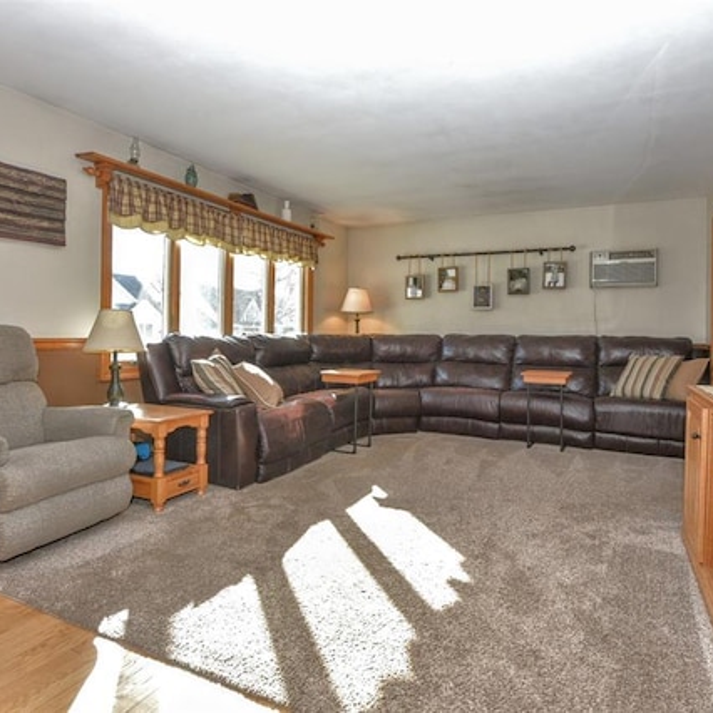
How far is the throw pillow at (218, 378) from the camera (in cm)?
339.7
